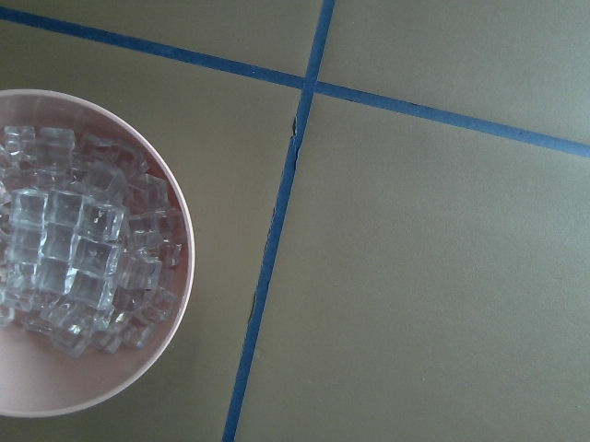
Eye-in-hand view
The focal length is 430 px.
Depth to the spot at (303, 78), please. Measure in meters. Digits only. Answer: 0.356
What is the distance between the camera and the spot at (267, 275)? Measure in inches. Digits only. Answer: 14.2
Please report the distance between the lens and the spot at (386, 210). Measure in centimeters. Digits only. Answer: 36.2
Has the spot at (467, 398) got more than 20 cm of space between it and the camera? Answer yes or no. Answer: Yes
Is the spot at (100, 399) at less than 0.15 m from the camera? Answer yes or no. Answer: No
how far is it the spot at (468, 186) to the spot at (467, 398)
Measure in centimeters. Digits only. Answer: 18.4
